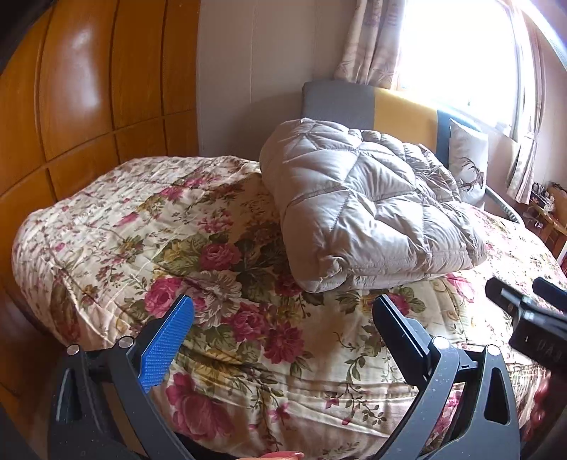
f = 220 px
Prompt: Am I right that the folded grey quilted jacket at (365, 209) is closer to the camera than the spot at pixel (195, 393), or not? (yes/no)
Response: no

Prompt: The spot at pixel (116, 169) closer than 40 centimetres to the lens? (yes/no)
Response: no

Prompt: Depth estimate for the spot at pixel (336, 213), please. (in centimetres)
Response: 18.9 centimetres

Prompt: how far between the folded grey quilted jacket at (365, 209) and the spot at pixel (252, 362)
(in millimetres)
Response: 167 millimetres

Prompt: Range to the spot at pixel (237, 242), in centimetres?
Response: 28.7 centimetres

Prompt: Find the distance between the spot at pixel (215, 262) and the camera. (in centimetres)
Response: 25.1 centimetres

